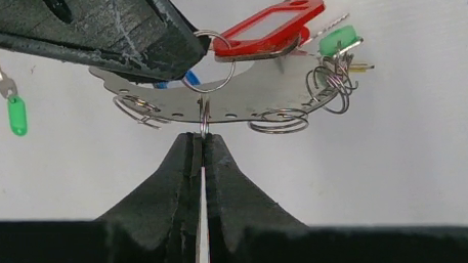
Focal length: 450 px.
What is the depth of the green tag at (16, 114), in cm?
52.9
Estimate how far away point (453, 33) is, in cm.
32.3
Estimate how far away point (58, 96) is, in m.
0.474
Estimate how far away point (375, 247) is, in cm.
3.3
